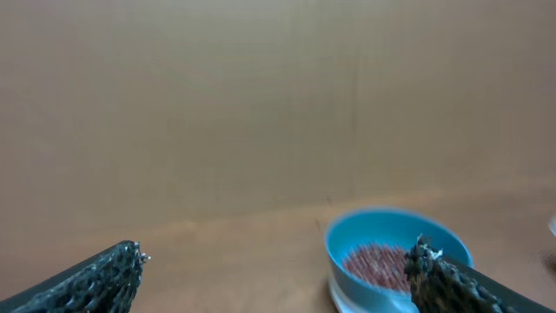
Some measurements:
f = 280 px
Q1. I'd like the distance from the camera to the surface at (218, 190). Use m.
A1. 0.619 m

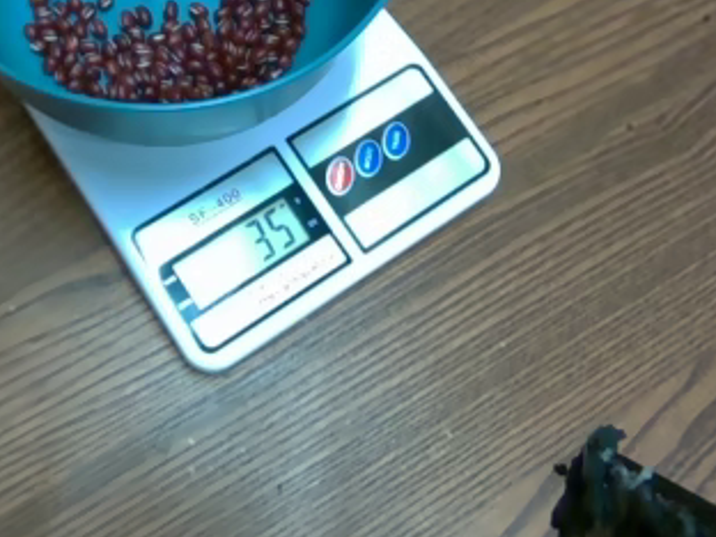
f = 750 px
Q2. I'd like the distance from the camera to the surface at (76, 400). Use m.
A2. 0.275 m

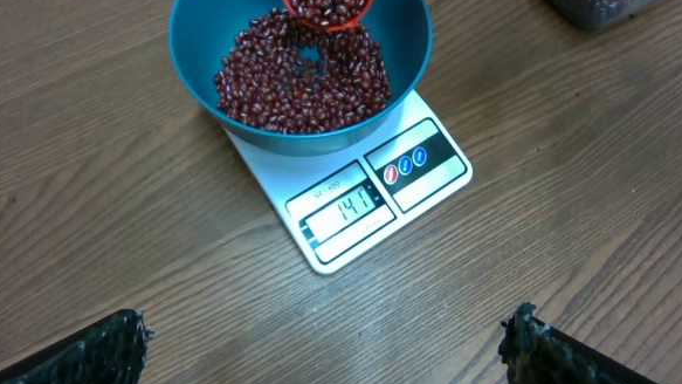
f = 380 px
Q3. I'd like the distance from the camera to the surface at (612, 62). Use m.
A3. 0.376 m

